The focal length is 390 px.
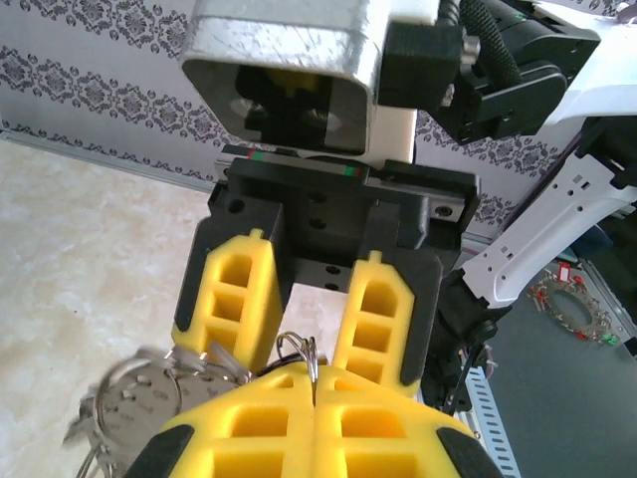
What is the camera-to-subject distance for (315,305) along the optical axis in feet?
1.898

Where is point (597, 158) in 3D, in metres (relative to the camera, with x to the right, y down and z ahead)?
(0.277, -0.081, 0.375)

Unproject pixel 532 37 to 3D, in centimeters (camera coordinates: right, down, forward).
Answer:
(10.6, -9.8, 18.5)

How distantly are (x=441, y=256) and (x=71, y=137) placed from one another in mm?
758

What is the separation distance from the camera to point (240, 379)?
0.115 meters

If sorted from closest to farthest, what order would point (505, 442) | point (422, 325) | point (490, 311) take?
point (422, 325)
point (490, 311)
point (505, 442)

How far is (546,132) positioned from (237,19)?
0.773 metres

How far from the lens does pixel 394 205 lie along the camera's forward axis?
12.9cm

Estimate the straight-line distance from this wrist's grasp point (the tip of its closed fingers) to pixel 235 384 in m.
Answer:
0.032

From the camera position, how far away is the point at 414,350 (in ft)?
0.370

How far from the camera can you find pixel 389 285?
0.119 metres

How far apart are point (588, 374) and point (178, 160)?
2.712ft

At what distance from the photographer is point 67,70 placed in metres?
0.619

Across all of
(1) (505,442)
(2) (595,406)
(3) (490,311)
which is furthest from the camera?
(2) (595,406)

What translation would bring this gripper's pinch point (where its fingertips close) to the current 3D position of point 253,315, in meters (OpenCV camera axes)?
(-0.019, -0.012, 0.028)

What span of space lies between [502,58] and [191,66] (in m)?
0.154

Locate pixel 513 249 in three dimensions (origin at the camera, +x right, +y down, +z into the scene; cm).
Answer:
(23.3, 0.8, 45.0)

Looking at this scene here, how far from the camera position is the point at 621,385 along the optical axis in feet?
2.229

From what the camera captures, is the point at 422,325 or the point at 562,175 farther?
the point at 562,175

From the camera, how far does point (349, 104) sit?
94mm

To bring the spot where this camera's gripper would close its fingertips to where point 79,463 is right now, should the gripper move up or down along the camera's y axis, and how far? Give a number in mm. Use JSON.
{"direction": "down", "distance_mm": 169}

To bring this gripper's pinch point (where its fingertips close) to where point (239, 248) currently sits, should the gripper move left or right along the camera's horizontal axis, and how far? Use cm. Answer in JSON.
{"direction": "left", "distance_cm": 2.4}

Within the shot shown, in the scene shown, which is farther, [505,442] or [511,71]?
[505,442]

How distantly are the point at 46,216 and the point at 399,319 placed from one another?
1.883 ft

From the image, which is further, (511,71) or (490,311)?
(490,311)

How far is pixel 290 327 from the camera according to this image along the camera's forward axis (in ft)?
1.761

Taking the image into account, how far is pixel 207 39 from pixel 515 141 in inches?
29.75
